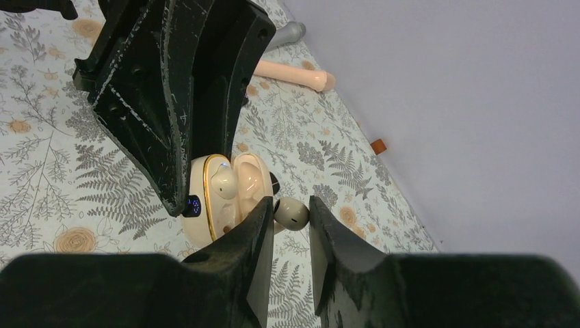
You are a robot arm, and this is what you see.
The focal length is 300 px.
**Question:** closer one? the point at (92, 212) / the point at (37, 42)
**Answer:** Between the point at (92, 212) and the point at (37, 42), the lens is nearest to the point at (92, 212).

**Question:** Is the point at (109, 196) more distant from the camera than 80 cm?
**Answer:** Nope.

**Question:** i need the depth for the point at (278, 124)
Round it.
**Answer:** The picture puts the point at (278, 124) at a depth of 60 cm.

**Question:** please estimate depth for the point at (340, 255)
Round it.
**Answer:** The range from the camera to the point at (340, 255) is 7 cm.

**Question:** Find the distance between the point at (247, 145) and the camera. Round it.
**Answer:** The estimated depth of the point at (247, 145) from the camera is 54 cm.

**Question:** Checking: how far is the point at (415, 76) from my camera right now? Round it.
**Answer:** As far as I can tell, the point at (415, 76) is 60 cm from the camera.

